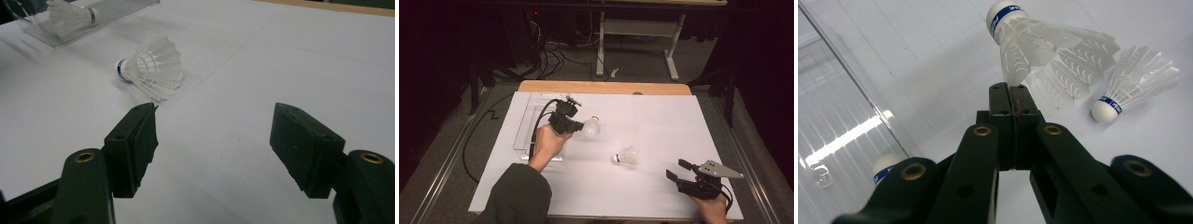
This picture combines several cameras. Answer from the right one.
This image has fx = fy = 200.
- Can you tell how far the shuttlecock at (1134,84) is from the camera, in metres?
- 0.200 m.
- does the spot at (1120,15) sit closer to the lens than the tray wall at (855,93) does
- No.
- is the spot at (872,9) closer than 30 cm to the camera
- Yes.
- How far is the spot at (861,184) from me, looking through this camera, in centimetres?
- 17.8 cm.
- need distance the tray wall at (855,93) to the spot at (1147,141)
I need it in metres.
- 0.318 m.
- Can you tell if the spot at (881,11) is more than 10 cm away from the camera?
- Yes.
